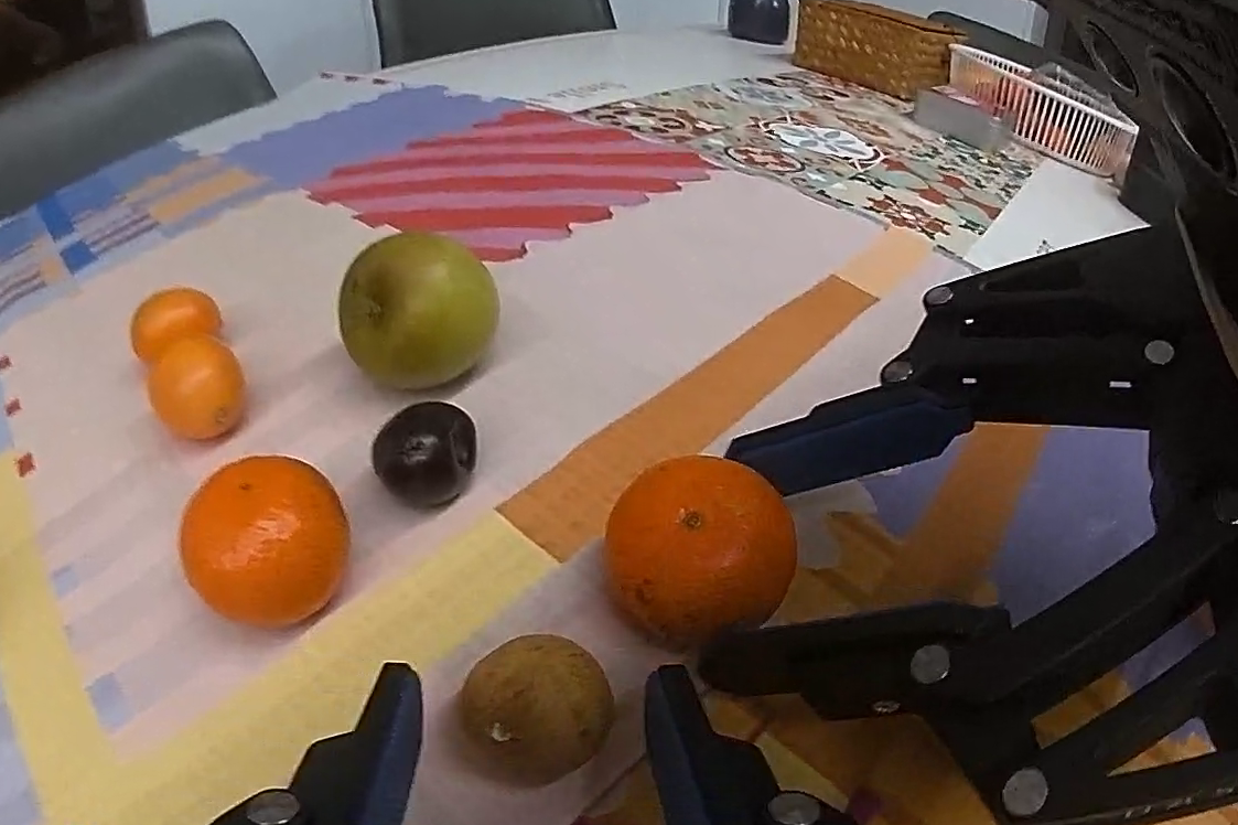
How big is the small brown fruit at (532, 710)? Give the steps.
Physical size ≈ 2.7 cm
Edge pixels: (474, 749), (600, 666)
Size in the image = sqrt((600 - 474)^2 + (749 - 666)^2) = 151 px
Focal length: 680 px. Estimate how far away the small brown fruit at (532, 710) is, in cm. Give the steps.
Distance from the camera = focal length * physical size / size in the image = 680 * 2.7 / 151 = 12.2 cm
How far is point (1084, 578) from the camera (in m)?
0.152
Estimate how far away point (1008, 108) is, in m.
0.493
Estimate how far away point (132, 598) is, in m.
0.156
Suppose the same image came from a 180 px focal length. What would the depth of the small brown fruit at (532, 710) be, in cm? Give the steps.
Distance from the camera = focal length * physical size / size in the image = 180 * 2.7 / 151 = 3.2 cm
